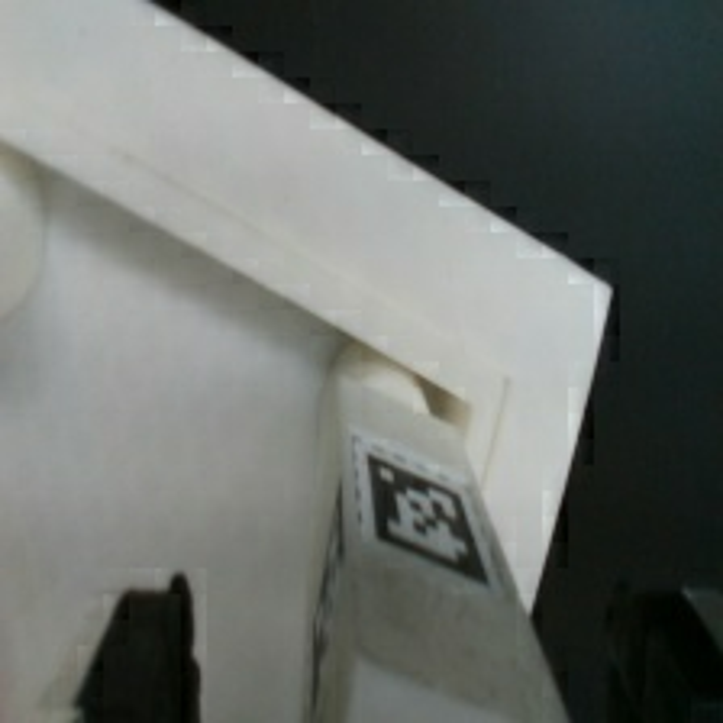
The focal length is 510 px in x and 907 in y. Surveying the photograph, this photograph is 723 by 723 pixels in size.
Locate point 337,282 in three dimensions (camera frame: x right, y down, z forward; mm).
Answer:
(-7, -10, 121)

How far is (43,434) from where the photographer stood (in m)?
0.148

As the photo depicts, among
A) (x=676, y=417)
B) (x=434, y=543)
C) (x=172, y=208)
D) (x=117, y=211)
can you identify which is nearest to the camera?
(x=434, y=543)

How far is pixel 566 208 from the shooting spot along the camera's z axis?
5.97 inches

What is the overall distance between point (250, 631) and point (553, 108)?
12.8cm

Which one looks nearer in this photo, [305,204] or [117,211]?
[305,204]

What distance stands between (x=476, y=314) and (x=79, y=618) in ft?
0.428

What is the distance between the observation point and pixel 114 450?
0.150 metres

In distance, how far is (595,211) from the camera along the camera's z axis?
0.500 feet

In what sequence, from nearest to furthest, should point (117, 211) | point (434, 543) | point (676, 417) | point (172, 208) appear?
point (434, 543) < point (172, 208) < point (117, 211) < point (676, 417)

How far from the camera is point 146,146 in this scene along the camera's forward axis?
0.114m

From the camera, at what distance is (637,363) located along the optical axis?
0.160 m

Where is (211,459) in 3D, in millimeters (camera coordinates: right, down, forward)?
(-47, 18, 153)

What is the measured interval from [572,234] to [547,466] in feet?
0.148

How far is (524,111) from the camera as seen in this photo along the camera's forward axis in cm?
14.7

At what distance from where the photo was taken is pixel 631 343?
15.9cm

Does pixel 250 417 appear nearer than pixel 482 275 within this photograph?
No

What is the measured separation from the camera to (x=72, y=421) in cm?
14.8

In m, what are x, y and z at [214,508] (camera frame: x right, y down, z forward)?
(-0.046, 0.026, 0.155)

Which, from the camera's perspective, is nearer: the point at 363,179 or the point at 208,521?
the point at 363,179

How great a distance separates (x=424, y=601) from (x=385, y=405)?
47 mm

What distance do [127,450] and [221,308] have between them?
37 mm
